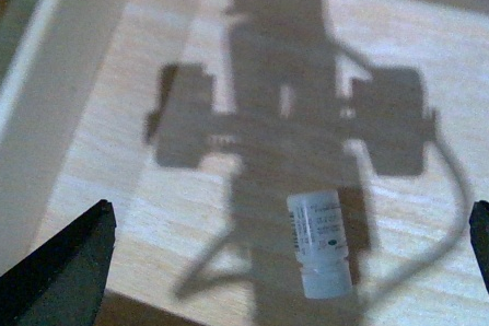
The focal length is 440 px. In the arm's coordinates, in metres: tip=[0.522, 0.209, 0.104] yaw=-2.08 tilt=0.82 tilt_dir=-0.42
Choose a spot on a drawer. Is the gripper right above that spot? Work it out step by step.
Drawer: pixel (184, 88)
Going straight down, the gripper lands at: (290, 235)
Gap right in the image: about -0.071 m
Gap up in the image: about 0.096 m
Image right, in the arm's axes = (cos(yaw), sin(yaw)) = (cos(-2.08), sin(-2.08)) = (-0.487, -0.873)
Image up, in the arm's axes = (-sin(yaw), cos(yaw)) = (0.873, -0.487)
Move = gap right * image right + gap up * image up = -0.071 * (-0.487, -0.873) + 0.096 * (0.873, -0.487) = (0.118, 0.015) m
Goal = tip + move = (0.522, 0.209) + (0.118, 0.015) = (0.640, 0.224) m
Distance to move = sqrt(0.118^2 + 0.015^2) = 0.119 m
Lined up (within 0.02 m)? 0.119 >= 0.02, so no
